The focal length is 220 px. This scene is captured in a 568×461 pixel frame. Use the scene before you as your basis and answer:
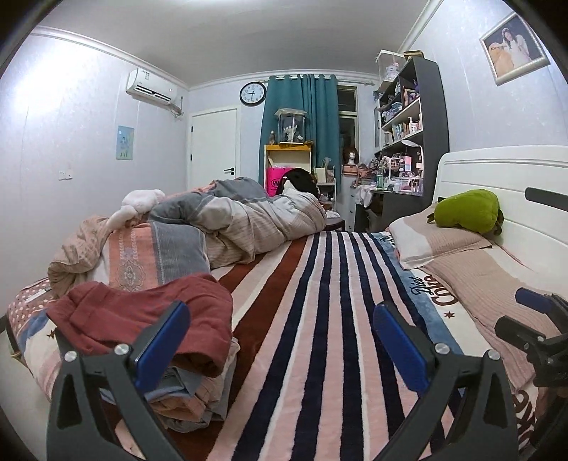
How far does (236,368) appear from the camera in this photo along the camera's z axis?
1.138 feet

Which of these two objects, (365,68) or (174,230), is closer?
(174,230)

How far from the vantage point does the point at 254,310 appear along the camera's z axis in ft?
1.812

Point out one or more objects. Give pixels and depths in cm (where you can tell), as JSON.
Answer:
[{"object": "door", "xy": [213, 145], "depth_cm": 312.5}, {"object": "white headboard", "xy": [497, 170]}, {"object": "green plush", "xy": [465, 211], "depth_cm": 70.3}]

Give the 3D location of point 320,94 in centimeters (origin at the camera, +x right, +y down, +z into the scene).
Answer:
(54.9, -206.0, 257.4)

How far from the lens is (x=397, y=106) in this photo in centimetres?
167.2

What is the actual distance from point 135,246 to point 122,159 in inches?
86.58

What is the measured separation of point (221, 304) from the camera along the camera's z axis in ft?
0.870

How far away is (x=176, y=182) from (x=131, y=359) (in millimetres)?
3515

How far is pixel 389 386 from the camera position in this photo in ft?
0.946

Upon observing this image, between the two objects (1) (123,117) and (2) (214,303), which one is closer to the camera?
(2) (214,303)

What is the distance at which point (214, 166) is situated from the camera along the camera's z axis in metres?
3.215

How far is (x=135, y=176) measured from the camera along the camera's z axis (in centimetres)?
219.1

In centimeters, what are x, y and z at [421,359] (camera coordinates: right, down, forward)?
(5.6, 4.8, 6.4)

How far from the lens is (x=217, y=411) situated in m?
0.232

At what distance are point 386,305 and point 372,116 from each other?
11.042ft

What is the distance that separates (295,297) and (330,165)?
2.549 metres

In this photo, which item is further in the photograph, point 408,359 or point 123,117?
point 123,117
